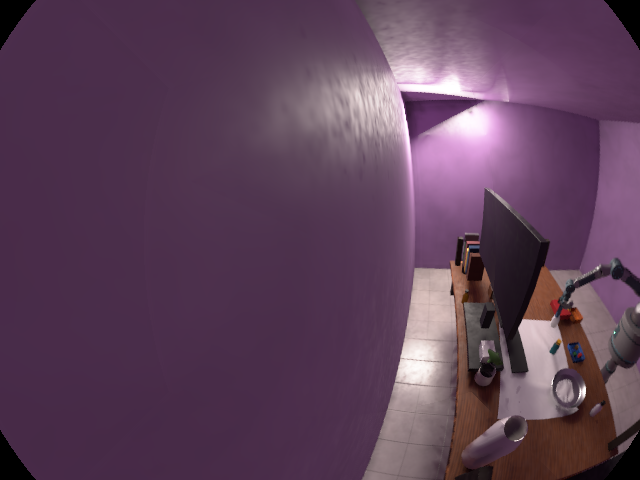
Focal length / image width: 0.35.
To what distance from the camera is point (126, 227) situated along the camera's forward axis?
2.62 inches

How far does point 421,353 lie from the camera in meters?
1.975

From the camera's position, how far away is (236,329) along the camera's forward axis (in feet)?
0.407

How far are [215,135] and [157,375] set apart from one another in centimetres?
12.7

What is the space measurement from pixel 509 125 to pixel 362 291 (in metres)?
3.313

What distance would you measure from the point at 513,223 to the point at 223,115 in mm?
1117

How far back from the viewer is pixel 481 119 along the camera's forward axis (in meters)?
2.106

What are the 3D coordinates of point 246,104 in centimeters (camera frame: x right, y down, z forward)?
(-4.8, -8.9, 12.3)

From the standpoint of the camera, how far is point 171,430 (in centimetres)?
6.9

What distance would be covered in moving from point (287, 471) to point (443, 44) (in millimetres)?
1546

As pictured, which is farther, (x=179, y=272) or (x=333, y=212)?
(x=333, y=212)

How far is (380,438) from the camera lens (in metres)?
1.261

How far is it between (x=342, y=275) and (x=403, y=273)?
3.484ft

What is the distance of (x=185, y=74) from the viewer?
0.079 meters

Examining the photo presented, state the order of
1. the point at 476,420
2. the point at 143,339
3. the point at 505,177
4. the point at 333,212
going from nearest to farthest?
the point at 143,339
the point at 333,212
the point at 476,420
the point at 505,177

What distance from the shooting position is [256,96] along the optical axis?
13.1 cm

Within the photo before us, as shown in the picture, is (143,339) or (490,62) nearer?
(143,339)

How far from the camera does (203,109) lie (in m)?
0.095

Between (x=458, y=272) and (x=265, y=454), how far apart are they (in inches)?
90.30

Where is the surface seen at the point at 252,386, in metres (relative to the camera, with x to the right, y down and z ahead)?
(-0.048, 0.105, 0.132)

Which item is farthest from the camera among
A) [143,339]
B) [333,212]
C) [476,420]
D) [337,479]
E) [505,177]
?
[505,177]

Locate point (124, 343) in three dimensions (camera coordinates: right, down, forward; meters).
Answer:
(-0.082, 0.043, 0.061)
